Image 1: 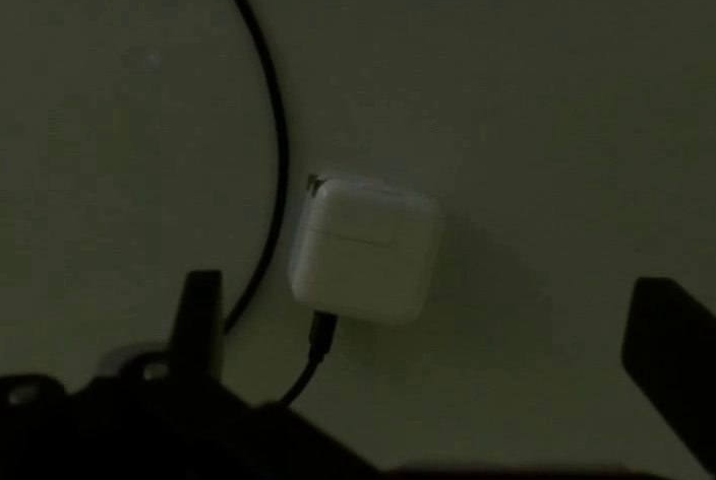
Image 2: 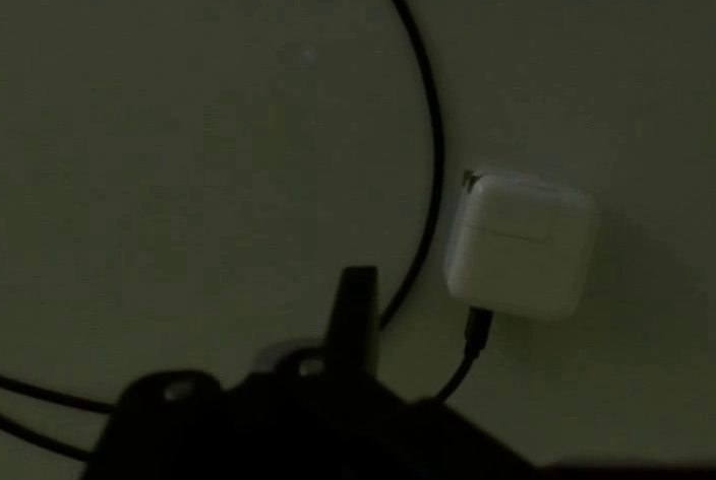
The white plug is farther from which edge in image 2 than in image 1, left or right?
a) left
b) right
a
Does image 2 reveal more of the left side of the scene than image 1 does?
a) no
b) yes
b
